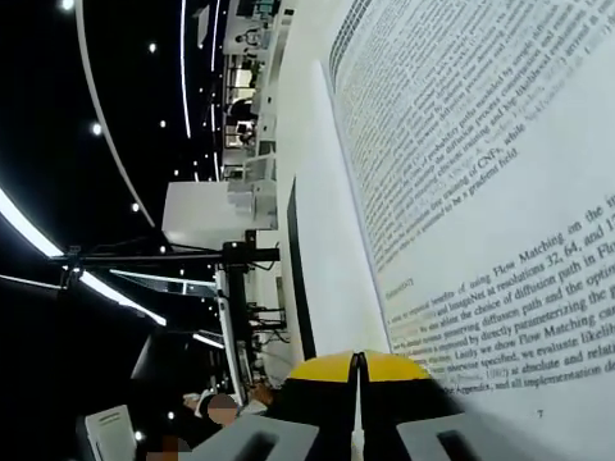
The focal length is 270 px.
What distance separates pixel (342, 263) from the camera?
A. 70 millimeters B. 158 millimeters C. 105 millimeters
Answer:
B
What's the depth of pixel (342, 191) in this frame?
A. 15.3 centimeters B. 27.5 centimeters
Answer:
A
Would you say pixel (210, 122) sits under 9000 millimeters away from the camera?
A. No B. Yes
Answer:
B
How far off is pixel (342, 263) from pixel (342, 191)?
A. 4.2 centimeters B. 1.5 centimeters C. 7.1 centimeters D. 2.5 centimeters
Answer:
A
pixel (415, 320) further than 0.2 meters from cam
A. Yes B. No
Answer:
B
